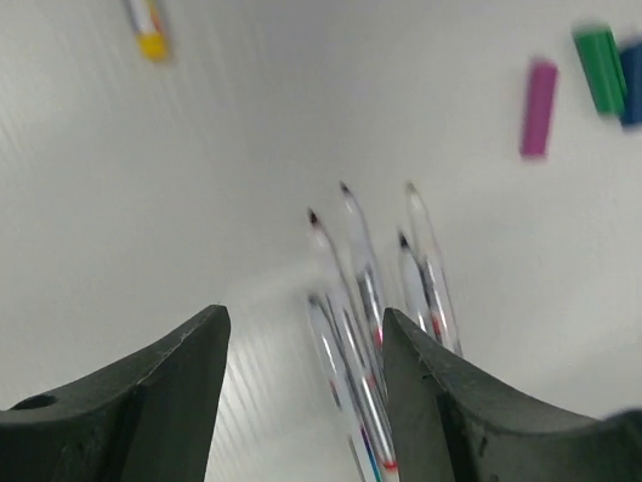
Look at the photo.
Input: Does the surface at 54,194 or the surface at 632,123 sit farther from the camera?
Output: the surface at 632,123
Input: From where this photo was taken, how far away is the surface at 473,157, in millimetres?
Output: 222 mm
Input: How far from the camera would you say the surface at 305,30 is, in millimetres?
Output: 198 mm
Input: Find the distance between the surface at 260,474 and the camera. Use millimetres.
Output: 222 mm
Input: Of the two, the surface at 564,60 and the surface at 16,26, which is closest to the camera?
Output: the surface at 16,26
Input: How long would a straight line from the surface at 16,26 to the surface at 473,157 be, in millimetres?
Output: 193 mm
